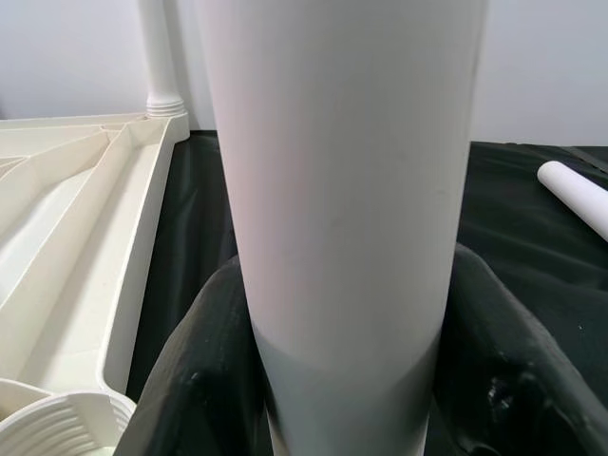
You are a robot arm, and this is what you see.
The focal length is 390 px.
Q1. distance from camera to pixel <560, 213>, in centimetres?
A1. Approximately 33.7 cm.

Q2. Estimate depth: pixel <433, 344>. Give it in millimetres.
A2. Approximately 62 mm.

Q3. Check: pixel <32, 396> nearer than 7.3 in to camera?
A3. Yes.

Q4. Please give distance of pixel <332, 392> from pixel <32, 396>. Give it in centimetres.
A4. Approximately 13.5 cm.

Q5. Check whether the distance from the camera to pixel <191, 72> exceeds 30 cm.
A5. Yes.

